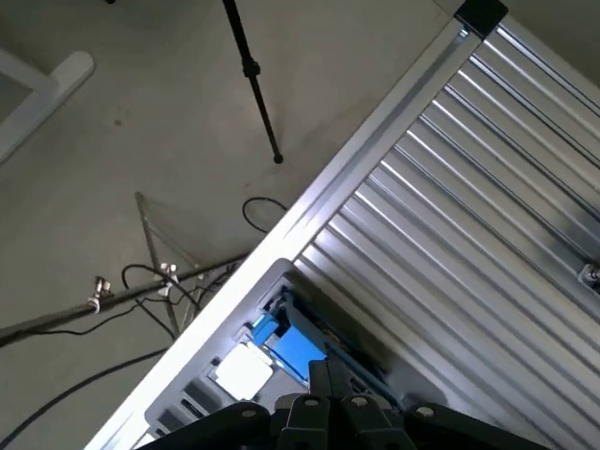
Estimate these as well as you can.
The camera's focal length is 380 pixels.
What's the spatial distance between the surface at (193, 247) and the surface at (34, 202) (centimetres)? Roughly 56.3 centimetres.
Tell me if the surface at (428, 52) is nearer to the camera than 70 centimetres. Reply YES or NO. YES.
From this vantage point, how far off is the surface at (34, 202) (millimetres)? 1241 millimetres from the camera.
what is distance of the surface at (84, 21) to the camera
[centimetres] 126.8 centimetres from the camera.
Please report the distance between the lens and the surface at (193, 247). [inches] Roughly 47.5 inches from the viewpoint.
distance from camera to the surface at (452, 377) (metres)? It's roughly 0.365 metres from the lens.
